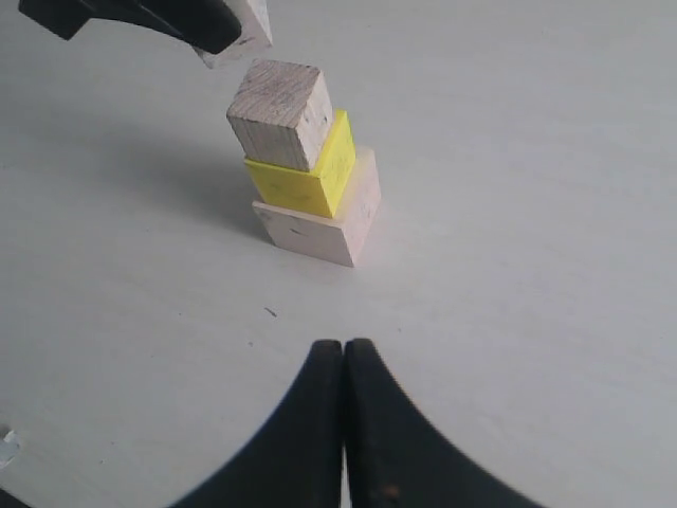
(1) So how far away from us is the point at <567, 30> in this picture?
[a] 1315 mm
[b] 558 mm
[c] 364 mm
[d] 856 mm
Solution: [b]
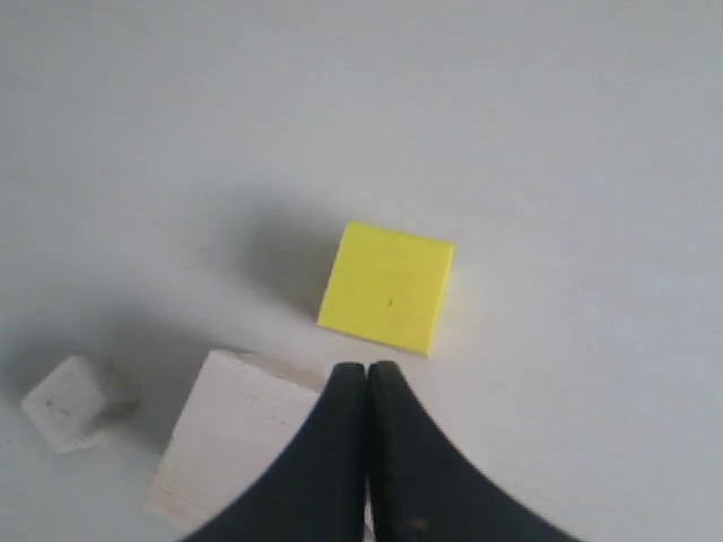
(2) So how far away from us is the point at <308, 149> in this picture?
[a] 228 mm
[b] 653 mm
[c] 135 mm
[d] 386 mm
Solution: [d]
